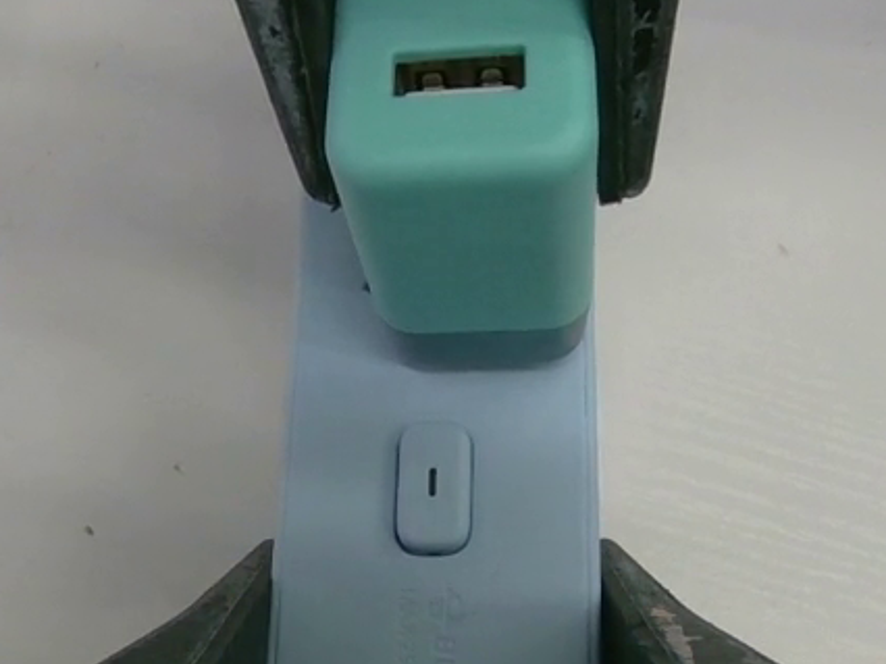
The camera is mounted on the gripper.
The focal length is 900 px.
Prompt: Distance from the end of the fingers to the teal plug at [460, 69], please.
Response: roughly 8.4 centimetres

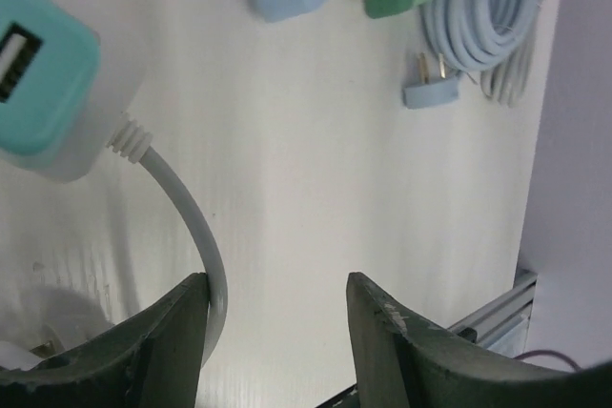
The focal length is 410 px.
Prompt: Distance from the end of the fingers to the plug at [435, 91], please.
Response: roughly 20.9 centimetres

